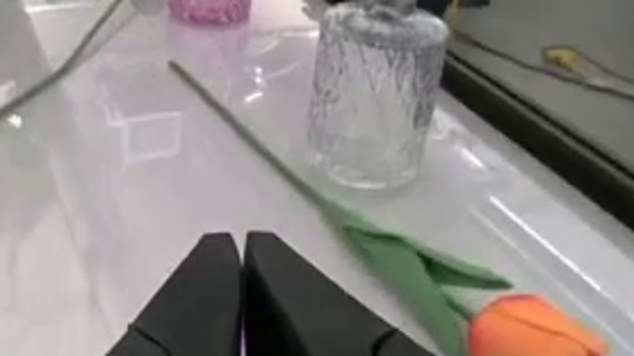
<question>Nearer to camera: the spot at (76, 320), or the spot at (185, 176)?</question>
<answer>Comparing how far the spot at (76, 320) and the spot at (185, 176) are from the camera, the nearer is the spot at (76, 320).</answer>
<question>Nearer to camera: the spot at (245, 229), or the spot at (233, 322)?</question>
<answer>Comparing how far the spot at (245, 229) and the spot at (233, 322) are from the camera, the nearer is the spot at (233, 322).</answer>
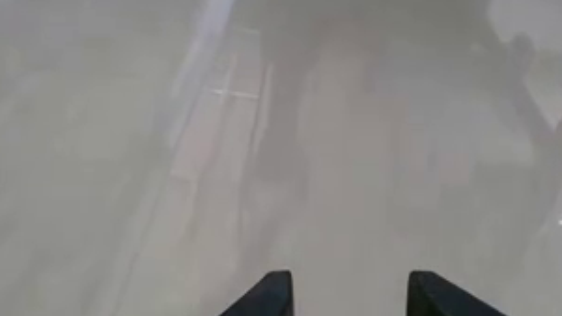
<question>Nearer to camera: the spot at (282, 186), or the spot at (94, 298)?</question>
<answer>Comparing how far the spot at (282, 186) and the spot at (94, 298) are from the camera, the nearer is the spot at (94, 298).</answer>
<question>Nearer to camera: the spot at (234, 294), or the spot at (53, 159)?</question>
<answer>Comparing how far the spot at (234, 294) and the spot at (53, 159) are from the camera, the nearer is the spot at (234, 294).</answer>
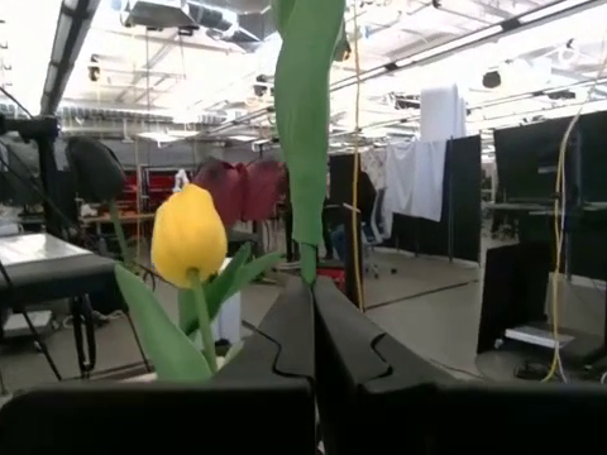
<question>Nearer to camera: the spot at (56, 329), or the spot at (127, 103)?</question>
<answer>Comparing how far the spot at (56, 329) and the spot at (127, 103) are from the camera, the nearer is the spot at (56, 329).</answer>
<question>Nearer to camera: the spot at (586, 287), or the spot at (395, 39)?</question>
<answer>Comparing how far the spot at (586, 287) and the spot at (395, 39) are from the camera, the nearer is the spot at (586, 287).</answer>
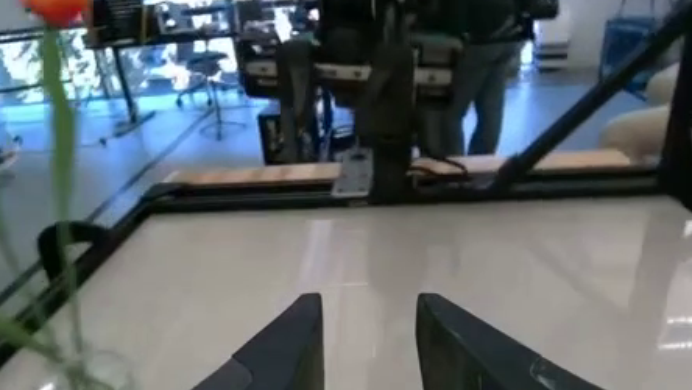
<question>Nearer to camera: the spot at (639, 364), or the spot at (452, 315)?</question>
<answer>Comparing how far the spot at (639, 364) and the spot at (452, 315) are from the camera, the nearer is the spot at (452, 315).</answer>
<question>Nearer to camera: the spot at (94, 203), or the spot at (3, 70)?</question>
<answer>Comparing how far the spot at (94, 203) and the spot at (3, 70) are from the camera, the nearer is the spot at (94, 203).</answer>
